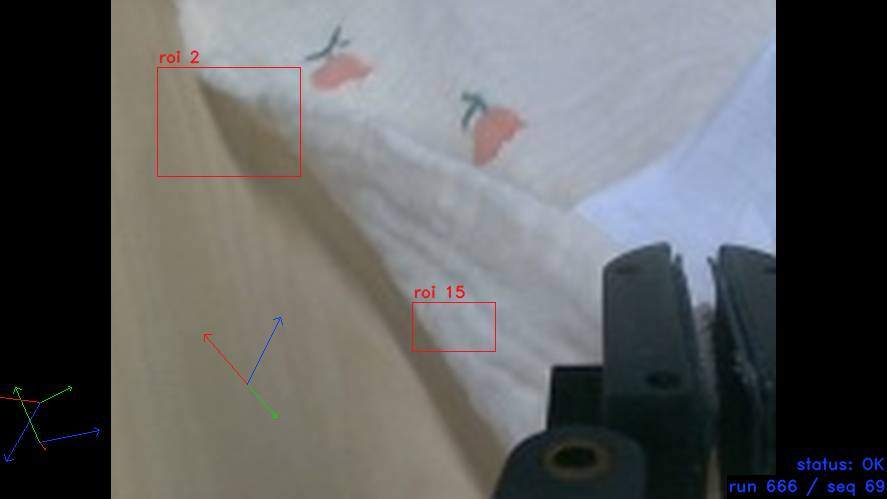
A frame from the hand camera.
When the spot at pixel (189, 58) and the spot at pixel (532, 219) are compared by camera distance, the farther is the spot at pixel (189, 58).
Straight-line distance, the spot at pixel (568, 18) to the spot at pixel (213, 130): 0.105 m.
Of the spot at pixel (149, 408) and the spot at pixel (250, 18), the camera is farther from the spot at pixel (250, 18).
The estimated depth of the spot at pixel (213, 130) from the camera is 0.264 m.
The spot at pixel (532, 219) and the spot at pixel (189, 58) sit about 0.157 m from each other.
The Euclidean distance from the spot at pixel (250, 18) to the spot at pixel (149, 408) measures 0.135 m.
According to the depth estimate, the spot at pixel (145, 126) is 0.277 m from the camera.
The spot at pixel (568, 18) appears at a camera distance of 0.241 m.
